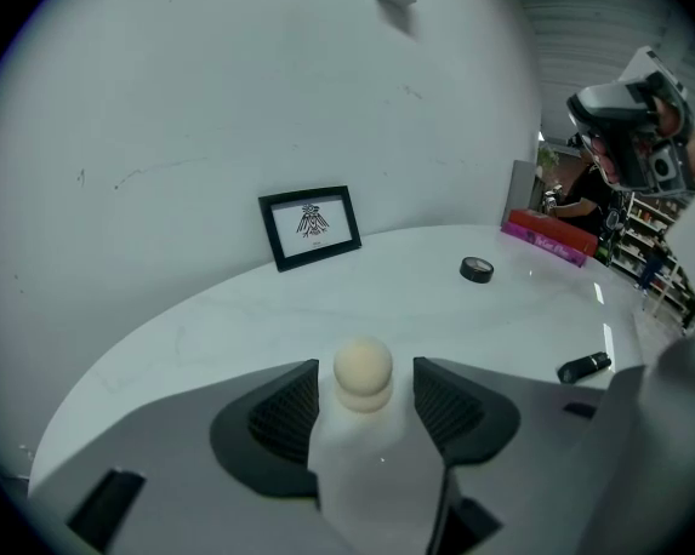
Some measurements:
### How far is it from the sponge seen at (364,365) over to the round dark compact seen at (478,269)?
around 8.8 in

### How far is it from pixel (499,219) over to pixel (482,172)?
around 18.8 in

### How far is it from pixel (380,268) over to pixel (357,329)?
around 4.8 in

